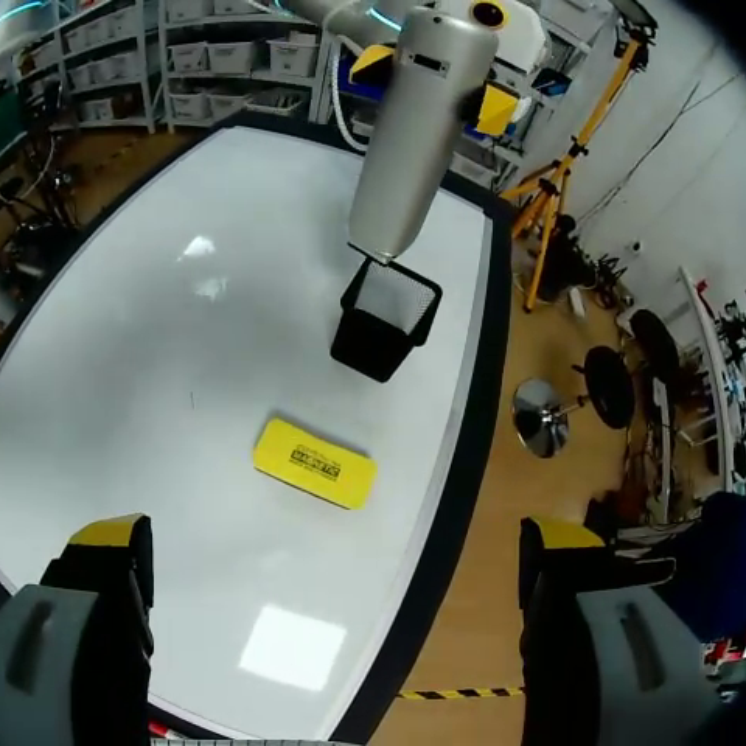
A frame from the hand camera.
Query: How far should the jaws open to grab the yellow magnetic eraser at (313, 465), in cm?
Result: 4.8 cm
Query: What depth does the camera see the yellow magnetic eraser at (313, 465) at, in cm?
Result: 28.3 cm
